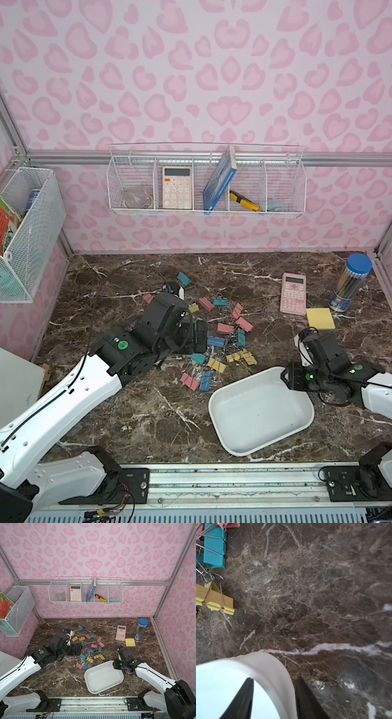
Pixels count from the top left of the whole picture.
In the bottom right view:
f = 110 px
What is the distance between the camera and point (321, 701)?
134 mm
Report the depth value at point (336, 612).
129 mm
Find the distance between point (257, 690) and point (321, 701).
80 mm
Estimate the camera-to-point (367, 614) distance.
125 mm
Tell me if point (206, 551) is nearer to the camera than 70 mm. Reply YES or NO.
NO
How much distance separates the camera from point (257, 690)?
140 mm
